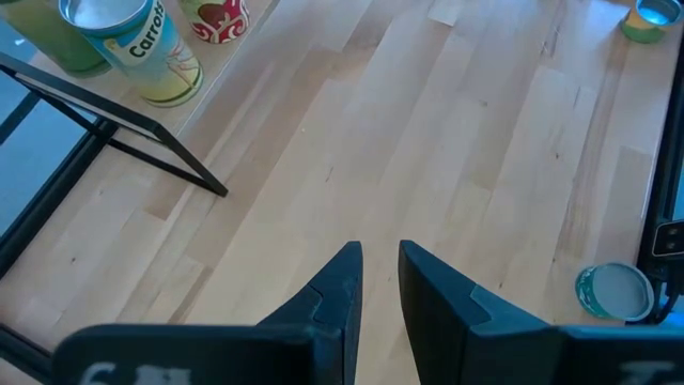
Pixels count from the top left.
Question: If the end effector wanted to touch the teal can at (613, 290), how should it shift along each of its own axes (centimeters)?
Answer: The TCP reaches the teal can at (613, 290) after a tool-frame translation of 29.3 cm to the right, 17.6 cm down and 23.2 cm forward.

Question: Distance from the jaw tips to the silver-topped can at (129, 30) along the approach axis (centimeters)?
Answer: About 18.8 cm, forward only.

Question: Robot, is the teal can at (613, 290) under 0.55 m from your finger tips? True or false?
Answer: true

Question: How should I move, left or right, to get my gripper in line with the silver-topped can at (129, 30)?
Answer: Left, judging by the image.

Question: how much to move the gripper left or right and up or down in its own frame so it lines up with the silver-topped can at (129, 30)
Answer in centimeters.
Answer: The gripper should go 17.3 cm to the left and 8.5 cm up.

